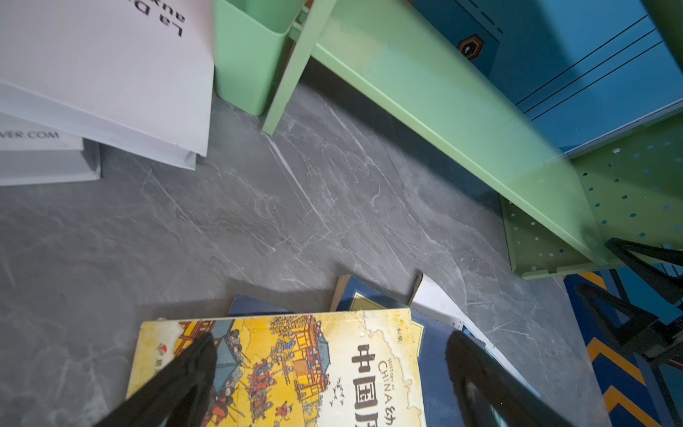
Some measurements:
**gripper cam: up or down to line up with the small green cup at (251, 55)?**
up

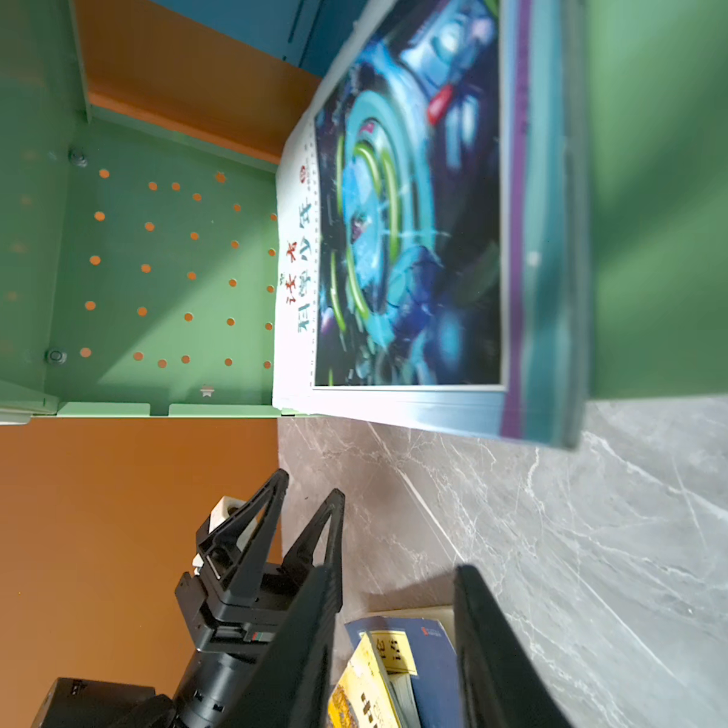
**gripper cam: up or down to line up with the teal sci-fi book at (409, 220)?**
up

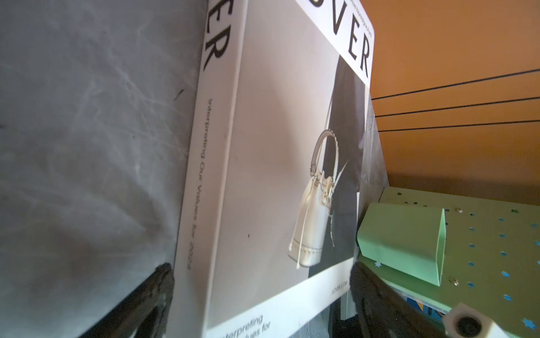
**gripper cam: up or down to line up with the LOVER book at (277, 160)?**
up

